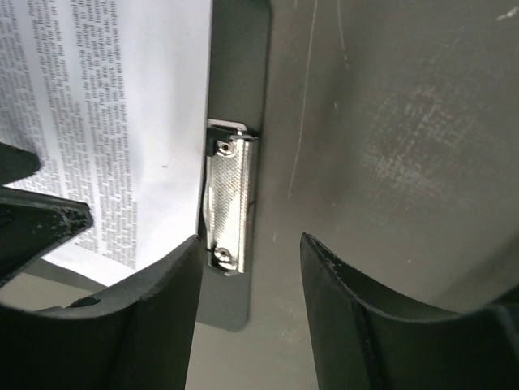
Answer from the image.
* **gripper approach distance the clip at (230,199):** 3.8cm
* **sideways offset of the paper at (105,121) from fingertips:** left by 8.5cm
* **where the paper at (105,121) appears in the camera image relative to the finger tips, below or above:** above
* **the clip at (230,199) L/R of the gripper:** left
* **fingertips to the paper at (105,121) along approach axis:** 7.1cm
